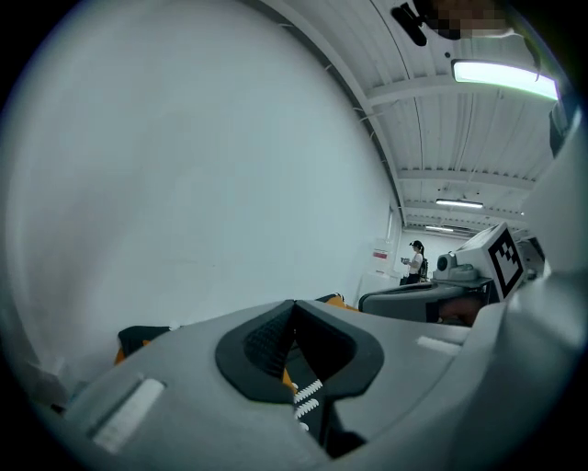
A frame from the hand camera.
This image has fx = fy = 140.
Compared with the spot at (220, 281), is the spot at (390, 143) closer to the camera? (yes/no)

No.

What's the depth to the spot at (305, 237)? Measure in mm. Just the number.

899

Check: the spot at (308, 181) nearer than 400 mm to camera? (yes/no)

No.

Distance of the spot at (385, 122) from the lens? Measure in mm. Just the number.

1458

